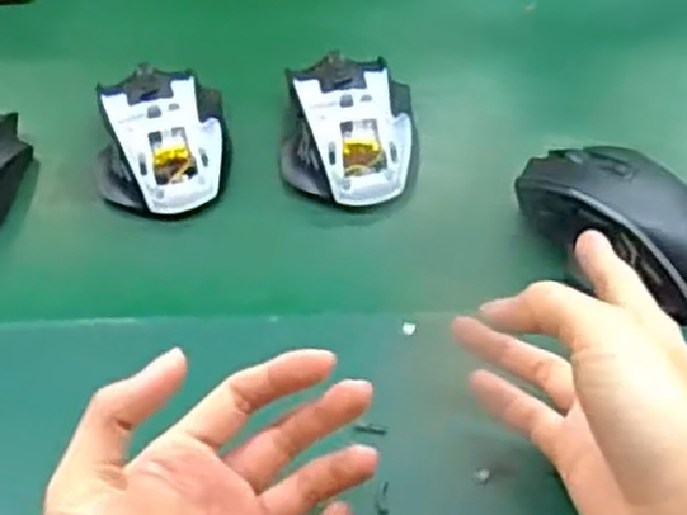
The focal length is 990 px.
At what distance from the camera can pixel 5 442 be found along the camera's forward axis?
0.433 meters

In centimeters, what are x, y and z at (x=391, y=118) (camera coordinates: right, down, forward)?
(2.6, -7.5, 53.0)

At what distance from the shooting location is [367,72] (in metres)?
0.546

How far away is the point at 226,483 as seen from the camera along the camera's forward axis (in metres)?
0.363

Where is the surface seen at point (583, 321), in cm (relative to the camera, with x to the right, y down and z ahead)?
(7.8, 2.0, 32.8)

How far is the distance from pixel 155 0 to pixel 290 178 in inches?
9.49

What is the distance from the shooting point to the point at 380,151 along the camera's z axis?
524 millimetres

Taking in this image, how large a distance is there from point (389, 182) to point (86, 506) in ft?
0.855

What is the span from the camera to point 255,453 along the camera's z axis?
1.212ft

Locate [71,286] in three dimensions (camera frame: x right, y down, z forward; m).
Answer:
(-0.141, 0.015, 0.511)

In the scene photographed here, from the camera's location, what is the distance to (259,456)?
369 mm

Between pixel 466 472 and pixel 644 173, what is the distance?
0.542 ft

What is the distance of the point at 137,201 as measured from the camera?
524mm

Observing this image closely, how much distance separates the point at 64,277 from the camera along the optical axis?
20.36 inches

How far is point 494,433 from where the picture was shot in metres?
0.420

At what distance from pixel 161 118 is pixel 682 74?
382 mm
